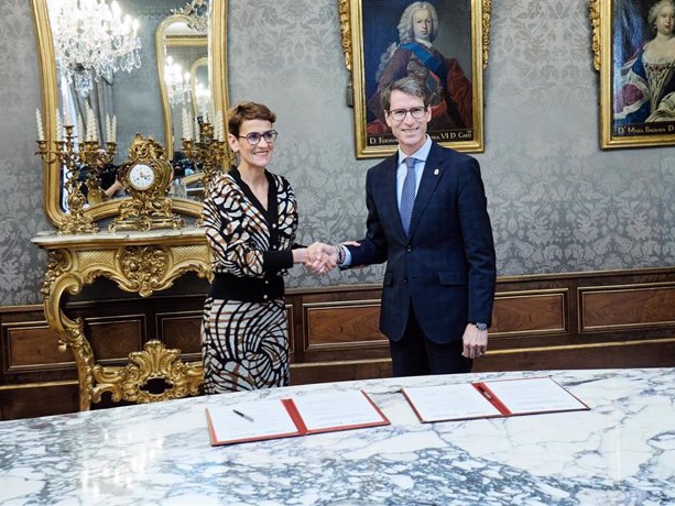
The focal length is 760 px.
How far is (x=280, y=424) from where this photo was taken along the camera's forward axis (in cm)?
162

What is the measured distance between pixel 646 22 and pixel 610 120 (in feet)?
2.24

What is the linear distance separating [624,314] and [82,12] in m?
4.05

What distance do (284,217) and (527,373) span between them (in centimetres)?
137

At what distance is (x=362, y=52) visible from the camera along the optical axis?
4775mm

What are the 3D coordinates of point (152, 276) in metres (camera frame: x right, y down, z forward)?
(-1.02, 0.13, 4.15)

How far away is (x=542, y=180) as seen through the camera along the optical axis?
199 inches

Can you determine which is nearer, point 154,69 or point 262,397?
point 262,397

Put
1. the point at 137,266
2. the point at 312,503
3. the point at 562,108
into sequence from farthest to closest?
the point at 562,108, the point at 137,266, the point at 312,503

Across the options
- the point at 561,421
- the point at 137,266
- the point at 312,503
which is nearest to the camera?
the point at 312,503

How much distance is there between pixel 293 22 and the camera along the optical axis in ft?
15.6

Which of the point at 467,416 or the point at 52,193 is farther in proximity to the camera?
the point at 52,193

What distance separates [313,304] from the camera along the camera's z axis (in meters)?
4.91

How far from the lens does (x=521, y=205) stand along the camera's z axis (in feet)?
16.5

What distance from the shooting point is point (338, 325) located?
493 centimetres

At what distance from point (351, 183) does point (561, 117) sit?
1.47 m

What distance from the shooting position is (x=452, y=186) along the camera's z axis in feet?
9.39

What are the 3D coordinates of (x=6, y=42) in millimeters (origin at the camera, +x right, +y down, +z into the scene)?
(-1991, -1266, 4519)

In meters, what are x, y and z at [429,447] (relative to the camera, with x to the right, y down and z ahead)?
(0.18, 0.38, 1.47)

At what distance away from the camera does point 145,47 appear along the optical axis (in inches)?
182

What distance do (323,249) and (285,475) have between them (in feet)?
5.88

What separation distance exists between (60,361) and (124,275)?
0.96 meters

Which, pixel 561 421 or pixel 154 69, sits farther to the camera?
pixel 154 69
